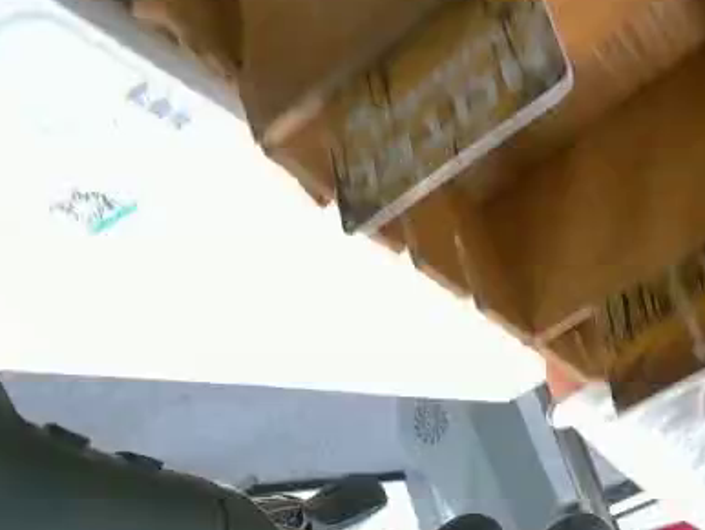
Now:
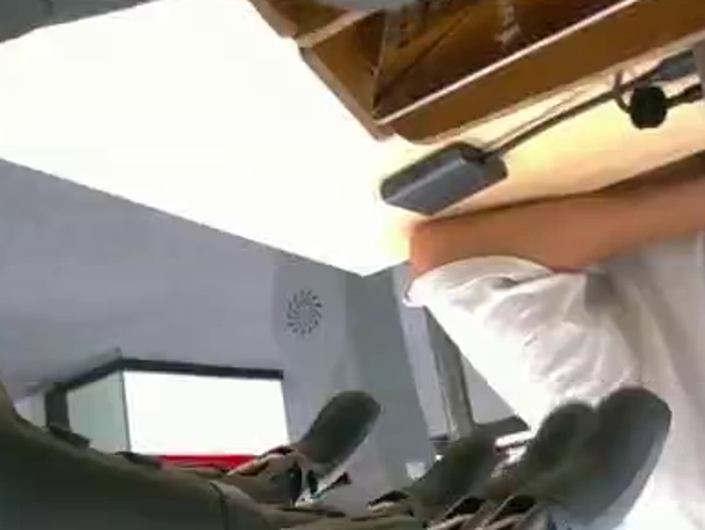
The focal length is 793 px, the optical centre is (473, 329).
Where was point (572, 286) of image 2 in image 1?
[701, 387]
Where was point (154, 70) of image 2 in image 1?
[347, 301]
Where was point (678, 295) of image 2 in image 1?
out of view
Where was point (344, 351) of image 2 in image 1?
[475, 459]
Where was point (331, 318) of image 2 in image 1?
[456, 423]
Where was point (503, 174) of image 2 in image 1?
hidden
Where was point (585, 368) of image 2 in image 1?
out of view
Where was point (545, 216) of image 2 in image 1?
hidden
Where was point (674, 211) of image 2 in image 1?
out of view
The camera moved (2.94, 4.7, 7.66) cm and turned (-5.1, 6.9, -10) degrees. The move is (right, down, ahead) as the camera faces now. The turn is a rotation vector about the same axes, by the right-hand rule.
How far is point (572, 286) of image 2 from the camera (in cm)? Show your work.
In image 1: (701, 387)
Lens distortion: small
With the camera's turn undone = (701, 387) rotated by (5.1, -6.9, 10) degrees = (593, 345)
Disparity in y = 345 - 286 = 59 px
Pixels from centre = 345 - 329 = 16 px
Depth = (focal length * move down - pixels from centre * move ahead) / disparity = (793 * 4.7 - 16 * 7.66) / 59 = (3727.1 - 122.56) / 59 = 3604.54 / 59 = 61.1 cm
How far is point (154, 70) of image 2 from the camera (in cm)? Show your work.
In image 1: (347, 301)
Lens distortion: small
With the camera's turn undone = (347, 301) rotated by (5.1, -6.9, 10) degrees = (259, 198)
Disparity in y = 198 - 70 = 128 px
Pixels from centre = 198 - 329 = -131 px
Depth = (focal length * move down - pixels from centre * move ahead) / disparity = (793 * 4.7 - (-131) * 7.66) / 128 = (3727.1 - (-1003.46)) / 128 = 4730.56 / 128 = 37.0 cm
